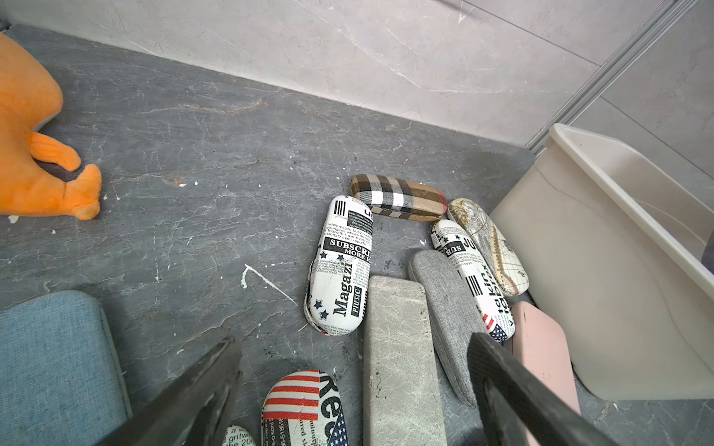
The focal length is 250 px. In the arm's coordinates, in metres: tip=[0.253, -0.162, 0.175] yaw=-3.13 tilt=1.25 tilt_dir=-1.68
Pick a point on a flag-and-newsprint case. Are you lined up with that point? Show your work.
Flag-and-newsprint case: pixel (298, 404)
Spot straight below the gripper: (300, 407)
Gap right in the picture ~ -0.002 m
Gap up in the picture ~ 0.002 m
Picture right, in the arm's axes = (cos(yaw), sin(yaw)) = (cos(-3.13), sin(-3.13)) = (-1.000, -0.012)
Picture up, in the arm's axes = (-sin(yaw), cos(yaw)) = (0.012, -1.000)
Move = gap right * picture right + gap up * picture up = -0.002 * (-1.000, -0.012) + 0.002 * (0.012, -1.000) = (0.002, -0.002) m
Goal = tip + move = (0.253, -0.162) + (0.002, -0.002) = (0.255, -0.164) m
Distance to move = sqrt(0.002**2 + (-0.002)**2) = 0.003 m
Lined up (within 0.02 m)? 0.003 < 0.02, so yes
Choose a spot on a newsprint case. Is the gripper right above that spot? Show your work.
Newsprint case: pixel (341, 266)
Spot straight below the gripper: (300, 407)
Gap right in the picture ~ 0.027 m
Gap up in the picture ~ 0.116 m
Picture right, in the arm's axes = (cos(yaw), sin(yaw)) = (cos(-3.13), sin(-3.13)) = (-1.000, -0.012)
Picture up, in the arm's axes = (-sin(yaw), cos(yaw)) = (0.012, -1.000)
Move = gap right * picture right + gap up * picture up = 0.027 * (-1.000, -0.012) + 0.116 * (0.012, -1.000) = (-0.026, -0.116) m
Goal = tip + move = (0.253, -0.162) + (-0.026, -0.116) = (0.227, -0.278) m
Distance to move = sqrt((-0.026)**2 + (-0.116)**2) = 0.119 m
Lined up (within 0.02 m)? 0.119 >= 0.02, so no
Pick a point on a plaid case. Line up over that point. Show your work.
Plaid case: pixel (398, 197)
Spot straight below the gripper: (300, 407)
Gap right in the picture ~ 0.106 m
Gap up in the picture ~ 0.235 m
Picture right, in the arm's axes = (cos(yaw), sin(yaw)) = (cos(-3.13), sin(-3.13)) = (-1.000, -0.012)
Picture up, in the arm's axes = (-sin(yaw), cos(yaw)) = (0.012, -1.000)
Move = gap right * picture right + gap up * picture up = 0.106 * (-1.000, -0.012) + 0.235 * (0.012, -1.000) = (-0.103, -0.236) m
Goal = tip + move = (0.253, -0.162) + (-0.103, -0.236) = (0.150, -0.398) m
Distance to move = sqrt((-0.103)**2 + (-0.236)**2) = 0.257 m
Lined up to begin with (within 0.02 m)? 0.257 >= 0.02, so no
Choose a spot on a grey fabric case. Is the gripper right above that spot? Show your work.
Grey fabric case: pixel (444, 309)
Spot straight below the gripper: (300, 407)
Gap right in the picture ~ 0.145 m
Gap up in the picture ~ 0.088 m
Picture right, in the arm's axes = (cos(yaw), sin(yaw)) = (cos(-3.13), sin(-3.13)) = (-1.000, -0.012)
Picture up, in the arm's axes = (-sin(yaw), cos(yaw)) = (0.012, -1.000)
Move = gap right * picture right + gap up * picture up = 0.145 * (-1.000, -0.012) + 0.088 * (0.012, -1.000) = (-0.144, -0.090) m
Goal = tip + move = (0.253, -0.162) + (-0.144, -0.090) = (0.109, -0.252) m
Distance to move = sqrt((-0.144)**2 + (-0.090)**2) = 0.170 m
Lined up (within 0.02 m)? 0.170 >= 0.02, so no
